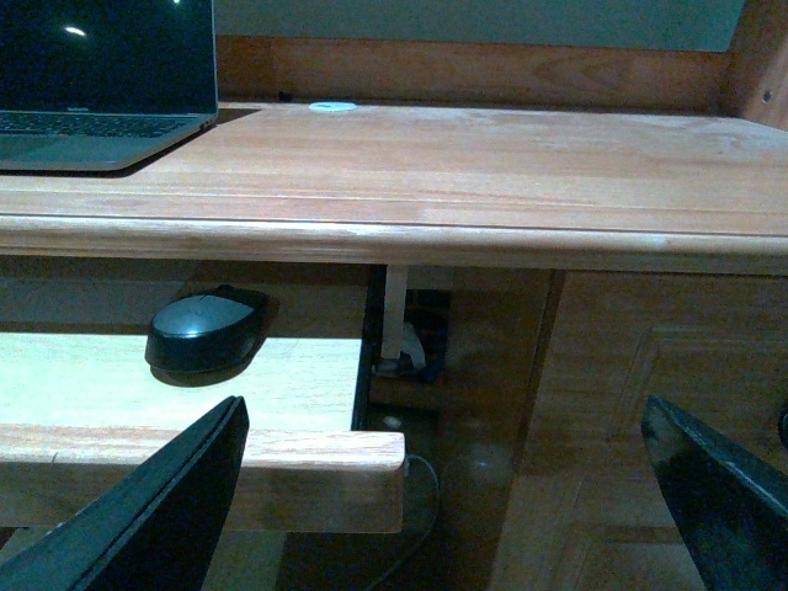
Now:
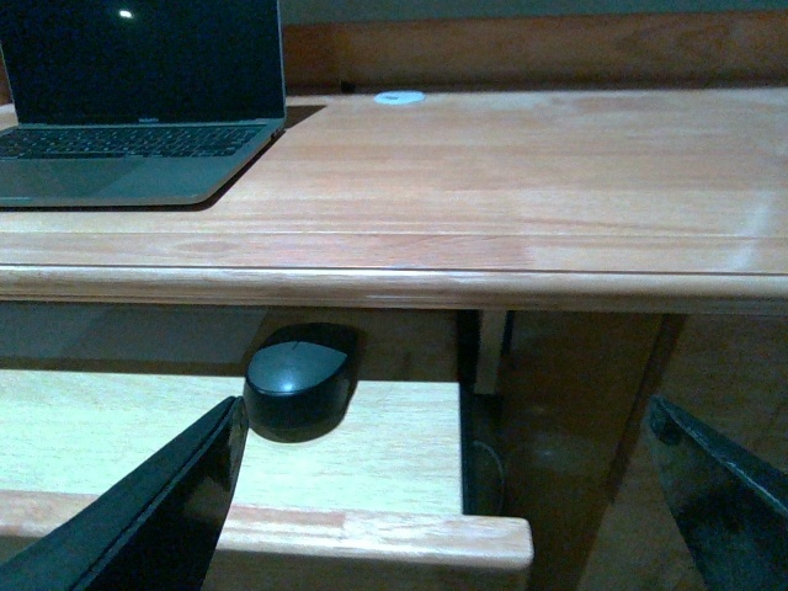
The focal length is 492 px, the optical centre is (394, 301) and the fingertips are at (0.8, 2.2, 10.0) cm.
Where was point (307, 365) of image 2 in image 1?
[212, 313]
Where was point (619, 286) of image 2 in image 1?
[498, 238]
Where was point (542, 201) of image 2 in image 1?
[444, 179]
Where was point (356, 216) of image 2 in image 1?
[270, 185]
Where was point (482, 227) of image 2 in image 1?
[385, 195]
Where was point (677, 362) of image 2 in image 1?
[561, 321]
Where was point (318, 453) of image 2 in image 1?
[217, 394]
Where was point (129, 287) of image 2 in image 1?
[35, 236]
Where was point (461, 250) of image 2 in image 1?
[361, 209]
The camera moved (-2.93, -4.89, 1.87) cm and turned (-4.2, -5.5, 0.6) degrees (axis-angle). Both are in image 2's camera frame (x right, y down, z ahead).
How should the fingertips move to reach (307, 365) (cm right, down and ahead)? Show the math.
Match in image 1: (212, 313)
Lens distortion: small
Without the rotation = (212, 313) rotated by (4.2, 5.5, -0.6) degrees = (264, 279)
Parallax in y = 279 − 365 = -86 px
Pixels from centre = 279 − 301 = -22 px
Depth = (focal length × move down − pixels from centre × move ahead) ÷ parallax = (492 × (-4.89) − (-22) × 1.87) ÷ (-86) = (-2405.88 − (-41.14)) ÷ (-86) = -2364.74 ÷ (-86) = 27.5 cm
Right of the camera = (x − centre x) × depth ÷ focal length = (307 − 394) × 27.5 ÷ 492 = -4.9 cm
Down from the camera = (y − centre y) × depth ÷ focal length = (365 − 301) × 27.5 ÷ 492 = 3.6 cm
Offset = (right, down, depth) − fingertips = (-4.9, 3.6, 27.5) − (0.8, 2.2, 10.0) = (-5.7, 1.4, 17.5) cm
Would closing now pinch that exact spot? no
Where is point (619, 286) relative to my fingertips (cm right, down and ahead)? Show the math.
Match in image 1: (498, 238)
Lens distortion: small
Without the rotation = (498, 238) rotated by (4.2, 5.5, -0.6) degrees = (549, 197)
Parallax in y = 197 − 286 = -89 px
Pixels from centre = 197 − 301 = -104 px
Depth = (focal length × move down − pixels from centre × move ahead) ÷ parallax = (492 × (-4.89) − (-104) × 1.87) ÷ (-89) = (-2405.88 − (-194.48)) ÷ (-89) = -2211.4 ÷ (-89) = 24.8 cm
Right of the camera = (x − centre x) × depth ÷ focal length = (619 − 394) × 24.8 ÷ 492 = 11.3 cm
Down from the camera = (y − centre y) × depth ÷ focal length = (286 − 301) × 24.8 ÷ 492 = -0.8 cm
Offset = (right, down, depth) − fingertips = (11.3, -0.8, 24.8) − (0.8, 2.2, 10.0) = (10.5, -3.0, 14.8) cm
Would closing now pinch that exact spot? no
